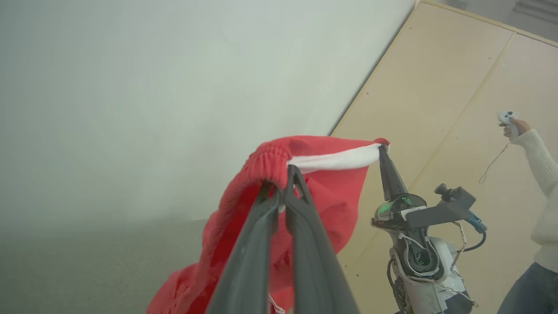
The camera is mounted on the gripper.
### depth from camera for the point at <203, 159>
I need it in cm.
It's about 73.4cm away.

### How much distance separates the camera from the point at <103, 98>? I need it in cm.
43.5cm or so.

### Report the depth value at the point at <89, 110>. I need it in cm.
Estimated at 42.3cm.

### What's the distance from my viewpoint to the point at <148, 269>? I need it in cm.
About 46.4cm.

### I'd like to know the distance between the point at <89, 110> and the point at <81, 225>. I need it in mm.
About 292mm, straight-line.

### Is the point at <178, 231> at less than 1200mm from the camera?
yes

